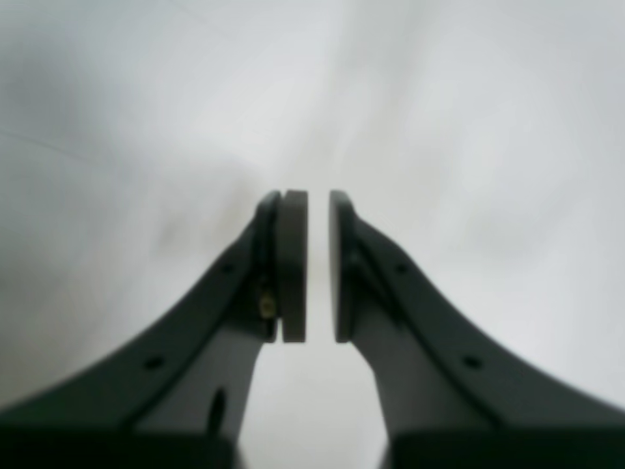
(1) Please tell me the depth of pixel (x=618, y=365) as seen from the camera. Give it in mm. A rough figure will do.
Solution: Roughly 184mm from the viewpoint.
(2) Please tell me the depth of pixel (x=82, y=163) as seen from the camera. Give it in mm. A rough figure will do.
Solution: Roughly 178mm from the viewpoint.
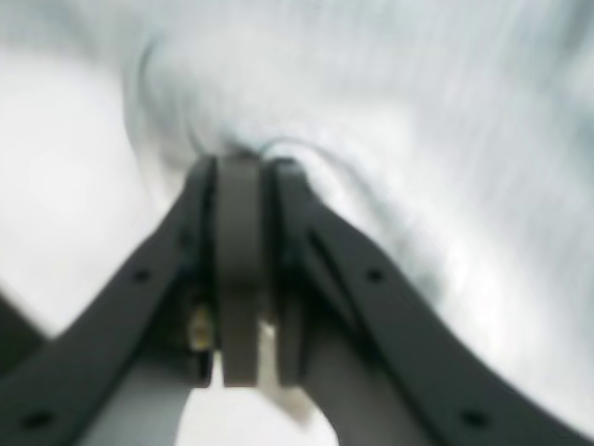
(3) Please tell me the depth of pixel (x=179, y=251) as seen from the camera. Give it in mm. A rough figure will do.
Solution: Roughly 90mm from the viewpoint.
(4) Please tell me the depth of pixel (x=516, y=8) as seen from the camera. Give it in mm. A rough figure will do.
Solution: Roughly 179mm from the viewpoint.
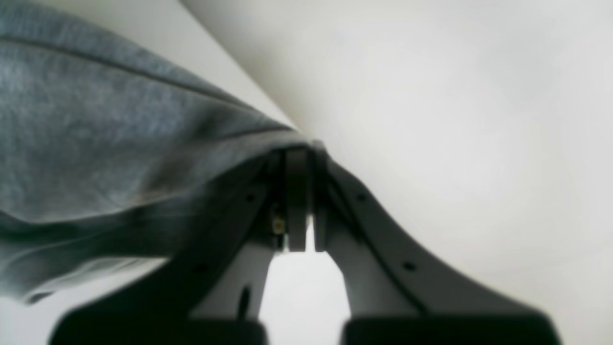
(5) Please tell me the depth of pixel (x=531, y=130) as seen from the camera. Give it in mm. A rough figure will do.
Solution: Roughly 236mm from the viewpoint.
(6) Please tell me the depth of pixel (x=413, y=168) as seen from the camera. Give it in mm. A rough figure will do.
Solution: Roughly 253mm from the viewpoint.
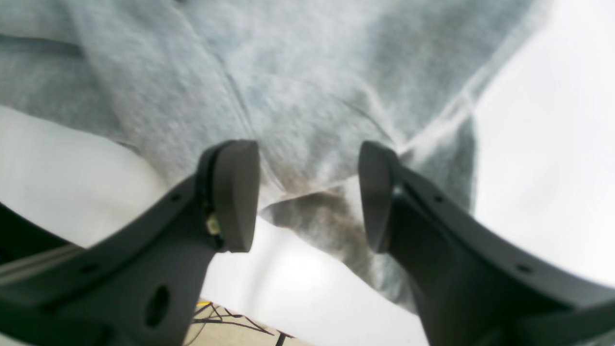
(7) Please tell me the depth of pixel (x=337, y=61) as seen from the camera. Give it in mm. A rough figure will do.
Solution: Roughly 138mm from the viewpoint.
(8) Please tell me the depth of pixel (x=157, y=43) as seen from the camera. Give it in mm. A rough figure will do.
Solution: Roughly 133mm from the viewpoint.
